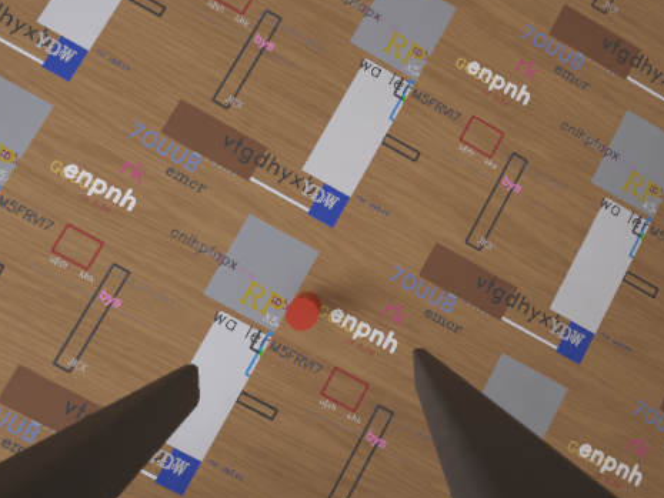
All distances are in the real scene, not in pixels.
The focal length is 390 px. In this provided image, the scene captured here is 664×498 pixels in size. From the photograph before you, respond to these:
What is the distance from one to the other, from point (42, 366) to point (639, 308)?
1.290 feet

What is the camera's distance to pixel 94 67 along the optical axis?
0.259m

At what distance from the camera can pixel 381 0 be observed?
24.9cm

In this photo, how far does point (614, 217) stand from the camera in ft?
0.818

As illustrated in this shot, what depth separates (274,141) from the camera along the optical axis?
25.7cm

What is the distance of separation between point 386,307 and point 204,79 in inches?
7.57

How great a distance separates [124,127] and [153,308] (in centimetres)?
11.8

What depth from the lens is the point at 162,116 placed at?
0.259 metres

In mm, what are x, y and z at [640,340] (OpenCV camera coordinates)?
(215, 63, 252)

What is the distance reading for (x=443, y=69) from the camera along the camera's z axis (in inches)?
9.82

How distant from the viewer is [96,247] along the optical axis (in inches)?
10.41

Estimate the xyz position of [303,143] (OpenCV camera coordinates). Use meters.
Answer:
(-0.018, -0.071, 0.256)

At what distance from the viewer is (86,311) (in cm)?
26.6
